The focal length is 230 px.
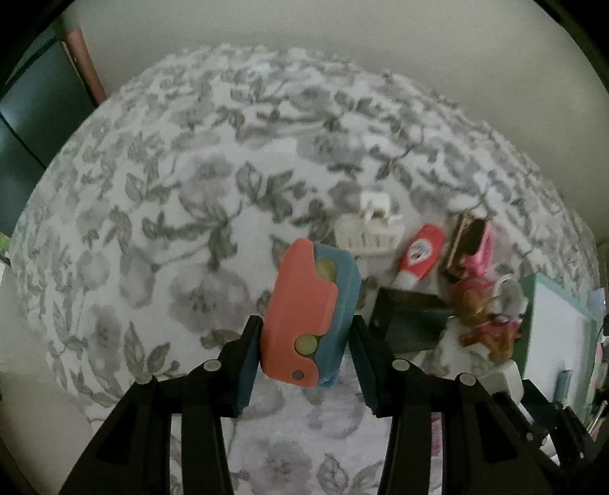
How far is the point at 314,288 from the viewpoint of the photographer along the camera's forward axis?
0.350ft

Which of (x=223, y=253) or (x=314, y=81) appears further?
(x=314, y=81)

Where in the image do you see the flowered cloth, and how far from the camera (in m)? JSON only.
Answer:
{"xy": [171, 213], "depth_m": 0.202}

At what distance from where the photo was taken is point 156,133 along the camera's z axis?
0.245 meters

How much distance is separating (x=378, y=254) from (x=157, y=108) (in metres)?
0.401

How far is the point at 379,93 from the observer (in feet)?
0.913

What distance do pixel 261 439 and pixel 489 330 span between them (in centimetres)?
20.4

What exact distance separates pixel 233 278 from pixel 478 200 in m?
0.284

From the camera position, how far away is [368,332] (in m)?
0.099

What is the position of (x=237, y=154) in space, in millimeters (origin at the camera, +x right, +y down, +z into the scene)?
(-70, -114, 223)

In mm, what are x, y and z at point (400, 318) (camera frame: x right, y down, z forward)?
(63, 37, 139)

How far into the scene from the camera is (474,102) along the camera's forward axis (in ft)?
0.942

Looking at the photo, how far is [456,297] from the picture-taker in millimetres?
170

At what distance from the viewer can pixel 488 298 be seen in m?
0.148

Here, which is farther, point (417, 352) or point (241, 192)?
point (241, 192)

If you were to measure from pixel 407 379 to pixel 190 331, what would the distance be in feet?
0.539

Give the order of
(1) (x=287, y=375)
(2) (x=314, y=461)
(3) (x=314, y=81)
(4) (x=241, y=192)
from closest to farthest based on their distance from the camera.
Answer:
(1) (x=287, y=375), (2) (x=314, y=461), (4) (x=241, y=192), (3) (x=314, y=81)

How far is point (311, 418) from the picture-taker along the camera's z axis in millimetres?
151
